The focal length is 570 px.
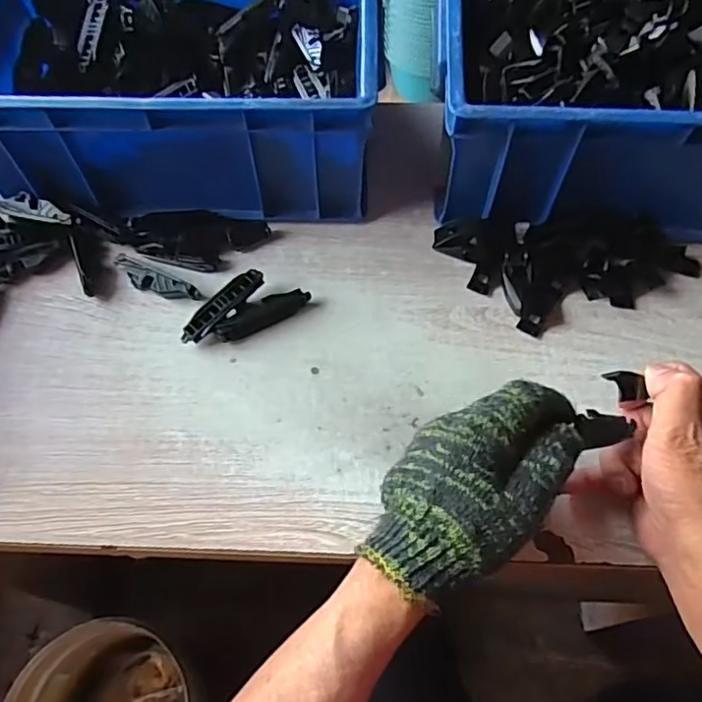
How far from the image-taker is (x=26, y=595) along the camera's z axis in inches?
40.23

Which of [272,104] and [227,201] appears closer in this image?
[272,104]

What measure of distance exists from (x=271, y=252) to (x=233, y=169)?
77mm

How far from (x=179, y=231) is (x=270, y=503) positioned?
0.844 ft

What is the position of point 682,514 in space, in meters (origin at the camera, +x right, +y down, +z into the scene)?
(0.182, 0.090, 0.316)

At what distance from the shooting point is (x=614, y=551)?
37.8 centimetres

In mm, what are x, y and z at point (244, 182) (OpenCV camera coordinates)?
(-90, -141, 482)

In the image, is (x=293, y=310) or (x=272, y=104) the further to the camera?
(x=293, y=310)

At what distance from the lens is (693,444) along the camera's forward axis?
1.053 feet

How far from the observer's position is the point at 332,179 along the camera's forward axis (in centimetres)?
48.1

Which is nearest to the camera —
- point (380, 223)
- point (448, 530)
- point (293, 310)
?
point (448, 530)

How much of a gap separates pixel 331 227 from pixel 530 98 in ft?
0.629

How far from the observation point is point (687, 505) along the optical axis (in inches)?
12.38

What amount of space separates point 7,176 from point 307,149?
260 mm

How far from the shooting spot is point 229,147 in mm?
448

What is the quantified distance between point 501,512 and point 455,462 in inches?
1.42

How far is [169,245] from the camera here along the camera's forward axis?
1.628 ft

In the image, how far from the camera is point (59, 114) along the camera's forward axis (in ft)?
1.400

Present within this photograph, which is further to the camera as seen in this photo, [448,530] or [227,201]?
[227,201]

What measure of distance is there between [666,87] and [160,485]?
0.474 m

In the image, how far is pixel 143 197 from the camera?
500 millimetres

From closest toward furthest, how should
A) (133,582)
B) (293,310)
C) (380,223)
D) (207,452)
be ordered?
(207,452)
(293,310)
(380,223)
(133,582)

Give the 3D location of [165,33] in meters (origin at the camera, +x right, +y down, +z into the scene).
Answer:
(-0.181, -0.307, 0.561)
